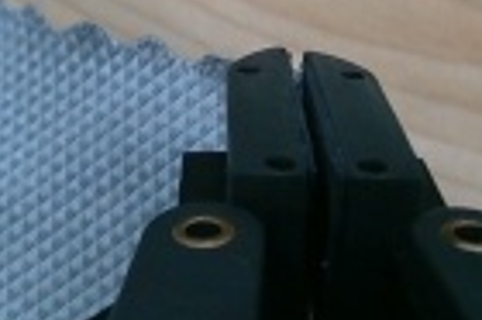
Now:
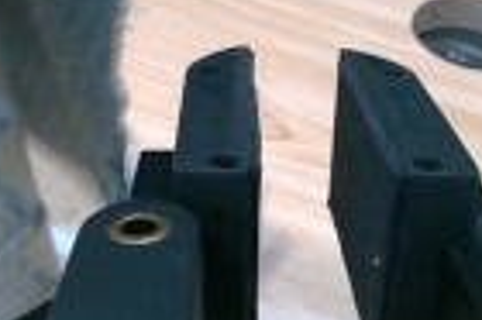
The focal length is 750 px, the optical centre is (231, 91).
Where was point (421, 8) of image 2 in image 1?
out of view
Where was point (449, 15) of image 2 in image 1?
out of view
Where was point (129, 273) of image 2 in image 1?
on the gripper
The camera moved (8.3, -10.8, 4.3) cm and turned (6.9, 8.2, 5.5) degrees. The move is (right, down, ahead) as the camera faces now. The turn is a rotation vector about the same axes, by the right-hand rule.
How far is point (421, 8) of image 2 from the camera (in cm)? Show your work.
Match in image 1: out of view, so can't triangulate
Estimated depth ~ 31.2 cm
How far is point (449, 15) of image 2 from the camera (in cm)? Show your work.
Match in image 1: out of view, so can't triangulate
Estimated depth ~ 31.1 cm
